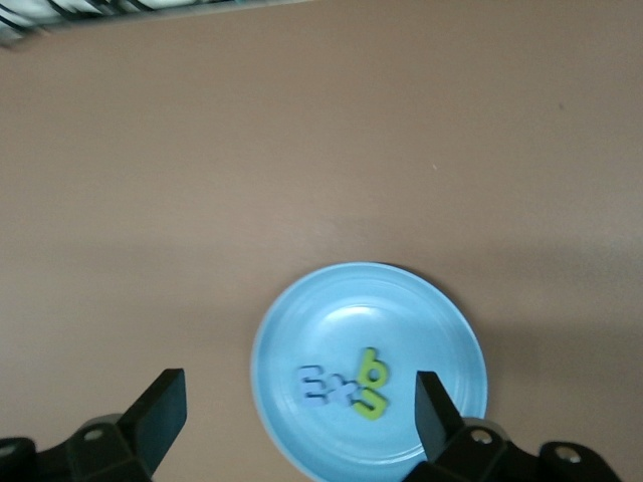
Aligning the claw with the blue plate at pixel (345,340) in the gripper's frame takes 2.8 centimeters to the right and 4.0 centimeters down.
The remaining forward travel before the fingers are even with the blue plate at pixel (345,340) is 18.5 centimeters.
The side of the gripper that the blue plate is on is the right.
